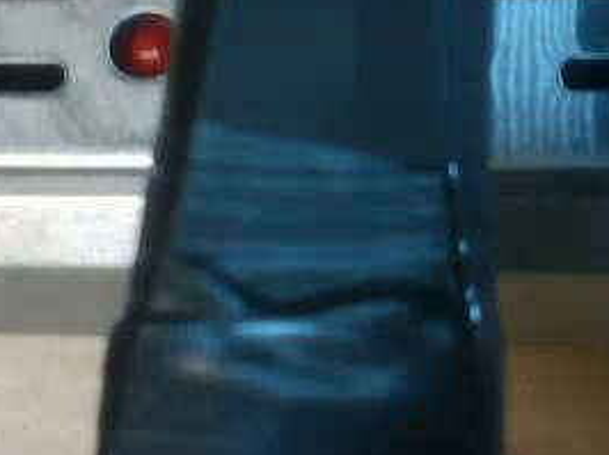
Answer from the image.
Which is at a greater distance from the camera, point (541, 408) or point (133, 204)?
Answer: Point (541, 408).
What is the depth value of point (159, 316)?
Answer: 0.087 meters.
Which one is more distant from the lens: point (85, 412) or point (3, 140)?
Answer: Point (85, 412).
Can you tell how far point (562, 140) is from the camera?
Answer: 0.197 meters.
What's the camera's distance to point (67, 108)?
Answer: 0.208 meters.
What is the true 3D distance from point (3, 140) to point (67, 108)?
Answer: 0.011 meters.
